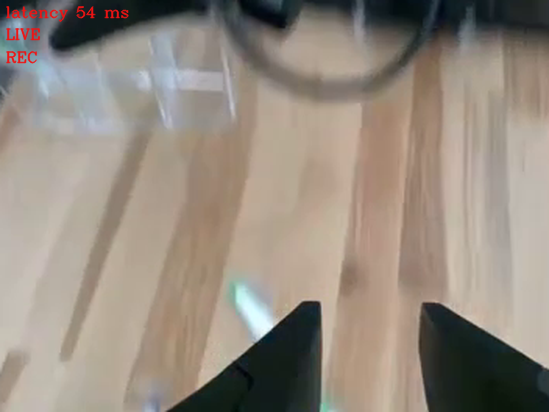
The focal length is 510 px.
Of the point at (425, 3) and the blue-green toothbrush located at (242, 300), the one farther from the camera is the point at (425, 3).
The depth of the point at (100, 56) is 501 millimeters.
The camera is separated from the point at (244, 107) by 465 millimeters.
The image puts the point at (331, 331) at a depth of 356 millimeters.
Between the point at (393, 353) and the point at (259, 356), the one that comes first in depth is the point at (259, 356).
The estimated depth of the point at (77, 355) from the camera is 357 millimeters.
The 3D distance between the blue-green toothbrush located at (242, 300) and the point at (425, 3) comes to 344 millimeters.
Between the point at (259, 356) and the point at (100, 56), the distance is 481 millimeters.
